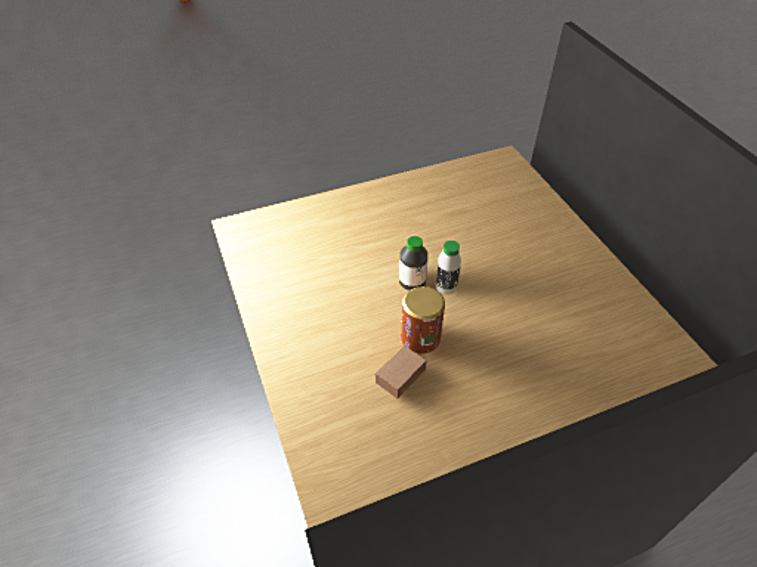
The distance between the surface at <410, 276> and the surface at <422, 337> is 15.8 centimetres.
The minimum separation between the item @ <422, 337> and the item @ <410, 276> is 8.2 centimetres.
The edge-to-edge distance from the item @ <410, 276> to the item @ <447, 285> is 2.0 centimetres.
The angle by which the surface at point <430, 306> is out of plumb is 88°.
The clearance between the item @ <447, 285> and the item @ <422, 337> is 8.5 centimetres.
